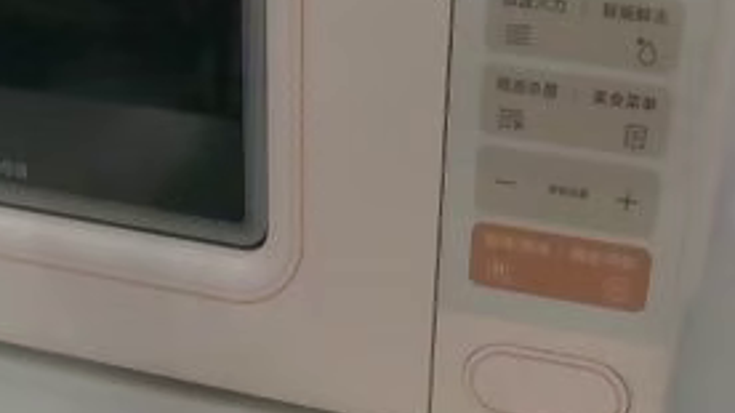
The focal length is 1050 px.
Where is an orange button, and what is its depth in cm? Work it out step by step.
Position in the image: (592, 273)
Edge pixels: (472, 254), (649, 281)
Apparent size = sqrt((649 - 472)**2 + (281 - 254)**2) = 179 px
Actual size ~ 5.8 cm
Distance = focal length * actual size / apparent size = 1050 * 5.8 / 179 = 34.0 cm
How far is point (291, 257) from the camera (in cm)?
36.4
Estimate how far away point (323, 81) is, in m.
0.337
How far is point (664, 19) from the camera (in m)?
0.304
